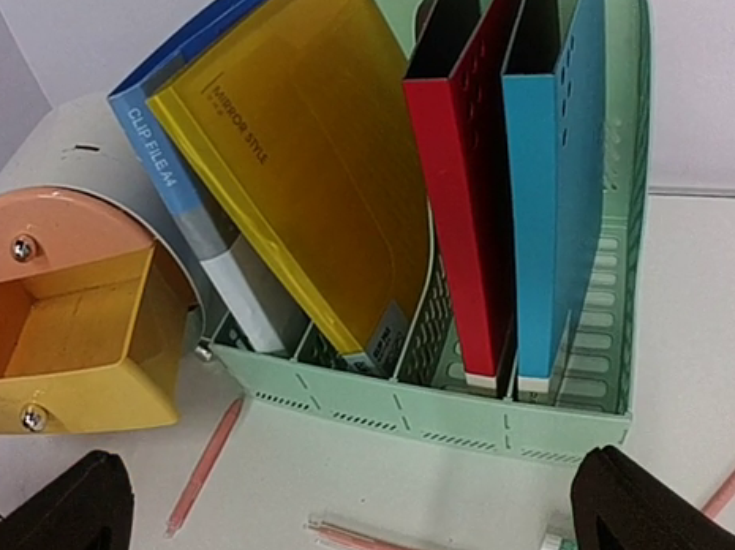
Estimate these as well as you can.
> After turning the printed photo 180 degrees, which side of the light blue folder at [535, 100] is the yellow folder at [290, 119] on, right or left? Return JSON.
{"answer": "right"}
> Would the light blue folder at [535, 100] have to move rightward in the image to sit directly above or below the yellow folder at [290, 119]? Return JSON.
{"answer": "no"}
> Suppose scene points in front of the lens get negative z values. Which object's z is the minimum of the two, the light blue folder at [535, 100] or the yellow folder at [290, 119]? Return JSON.
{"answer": "the yellow folder"}
